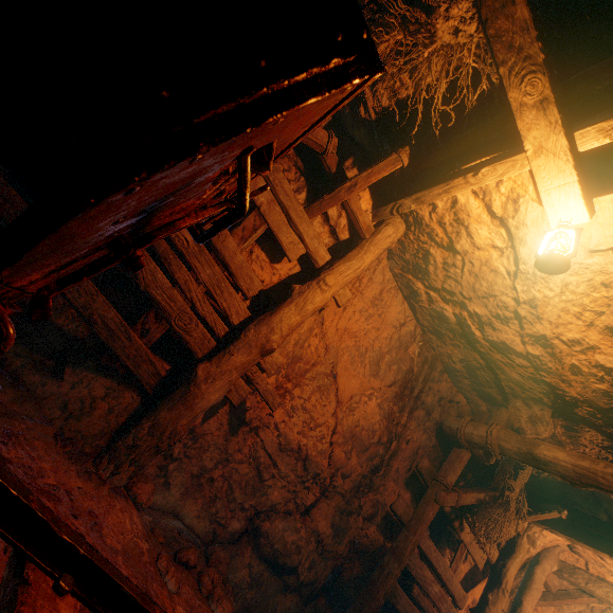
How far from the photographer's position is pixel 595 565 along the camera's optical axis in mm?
6435

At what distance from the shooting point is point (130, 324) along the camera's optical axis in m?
3.38

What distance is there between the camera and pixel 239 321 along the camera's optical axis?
143 inches

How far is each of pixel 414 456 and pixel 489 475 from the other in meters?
1.35

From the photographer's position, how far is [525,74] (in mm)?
2504

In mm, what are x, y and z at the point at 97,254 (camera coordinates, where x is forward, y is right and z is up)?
(1031, -636, 157)

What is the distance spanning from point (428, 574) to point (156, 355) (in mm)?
5228

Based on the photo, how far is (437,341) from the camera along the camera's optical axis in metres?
5.68

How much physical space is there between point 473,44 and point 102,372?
14.3ft

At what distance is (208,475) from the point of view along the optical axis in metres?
3.92

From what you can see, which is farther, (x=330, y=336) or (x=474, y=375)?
(x=474, y=375)

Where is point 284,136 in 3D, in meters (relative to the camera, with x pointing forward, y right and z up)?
(0.95, -0.06, 0.47)

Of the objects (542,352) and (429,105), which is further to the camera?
(542,352)

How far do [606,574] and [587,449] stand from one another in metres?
3.76

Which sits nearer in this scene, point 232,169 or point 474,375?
point 232,169

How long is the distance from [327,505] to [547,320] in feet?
12.0

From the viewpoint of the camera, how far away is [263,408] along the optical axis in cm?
425

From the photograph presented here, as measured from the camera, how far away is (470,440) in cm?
518

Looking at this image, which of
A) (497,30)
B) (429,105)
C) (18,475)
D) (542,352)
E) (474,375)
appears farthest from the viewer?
(474,375)

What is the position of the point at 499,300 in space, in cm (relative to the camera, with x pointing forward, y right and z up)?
(425, 240, 8)

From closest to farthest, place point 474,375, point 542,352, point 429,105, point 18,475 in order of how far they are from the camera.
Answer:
1. point 18,475
2. point 429,105
3. point 542,352
4. point 474,375

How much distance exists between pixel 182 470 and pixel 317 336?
2.28 meters

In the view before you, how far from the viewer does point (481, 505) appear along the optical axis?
5573 millimetres
